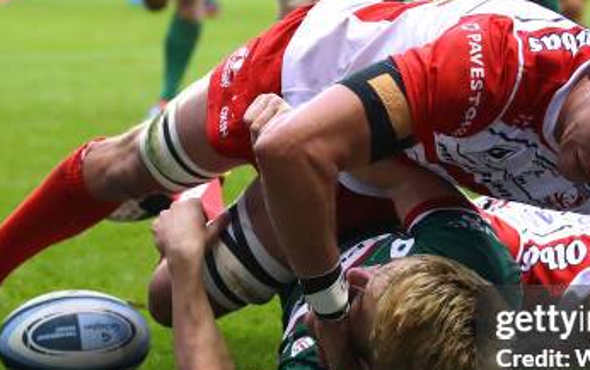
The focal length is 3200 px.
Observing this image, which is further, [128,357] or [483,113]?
[128,357]

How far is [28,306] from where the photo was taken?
9.69 meters

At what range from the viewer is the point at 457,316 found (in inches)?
277

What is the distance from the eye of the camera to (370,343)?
7.27 metres

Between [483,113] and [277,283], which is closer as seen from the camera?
[483,113]

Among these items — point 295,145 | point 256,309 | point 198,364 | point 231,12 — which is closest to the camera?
point 295,145

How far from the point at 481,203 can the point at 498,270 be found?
2.16m

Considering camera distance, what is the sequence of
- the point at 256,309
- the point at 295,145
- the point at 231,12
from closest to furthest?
the point at 295,145, the point at 256,309, the point at 231,12

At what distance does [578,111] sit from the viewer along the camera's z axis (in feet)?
23.7

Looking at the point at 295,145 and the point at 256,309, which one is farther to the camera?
the point at 256,309

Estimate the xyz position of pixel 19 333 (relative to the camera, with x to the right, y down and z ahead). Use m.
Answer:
(-0.82, 0.44, 9.52)

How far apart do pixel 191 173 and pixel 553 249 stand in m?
1.06

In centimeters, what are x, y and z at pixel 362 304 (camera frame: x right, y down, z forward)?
(15, 27, 734)

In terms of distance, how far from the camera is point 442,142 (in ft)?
25.2

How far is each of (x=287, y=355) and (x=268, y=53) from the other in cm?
93

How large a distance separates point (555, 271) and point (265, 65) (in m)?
1.05

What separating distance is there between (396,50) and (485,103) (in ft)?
2.91

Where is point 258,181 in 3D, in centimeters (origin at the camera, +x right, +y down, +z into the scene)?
(-10, -1, 903)

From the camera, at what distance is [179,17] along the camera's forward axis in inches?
764

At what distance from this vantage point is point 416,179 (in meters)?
8.28

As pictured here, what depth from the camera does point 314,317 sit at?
7.38m

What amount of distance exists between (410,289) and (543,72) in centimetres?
66

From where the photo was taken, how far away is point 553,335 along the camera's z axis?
7638 mm
